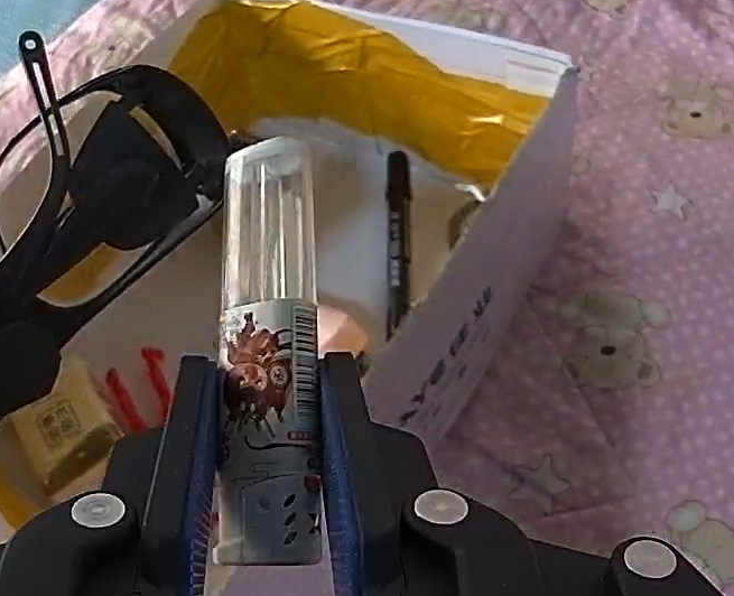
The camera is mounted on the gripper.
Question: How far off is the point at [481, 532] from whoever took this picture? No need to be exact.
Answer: ~3 in

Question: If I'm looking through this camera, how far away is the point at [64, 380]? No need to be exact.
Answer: ~14 in

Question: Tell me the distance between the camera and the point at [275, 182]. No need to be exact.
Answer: ~5 in

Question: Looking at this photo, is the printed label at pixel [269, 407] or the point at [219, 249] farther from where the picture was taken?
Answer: the point at [219, 249]

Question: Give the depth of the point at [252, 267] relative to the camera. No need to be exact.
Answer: ~5 in

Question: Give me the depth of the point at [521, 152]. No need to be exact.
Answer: ~10 in

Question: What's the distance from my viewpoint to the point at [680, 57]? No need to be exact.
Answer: ~17 in

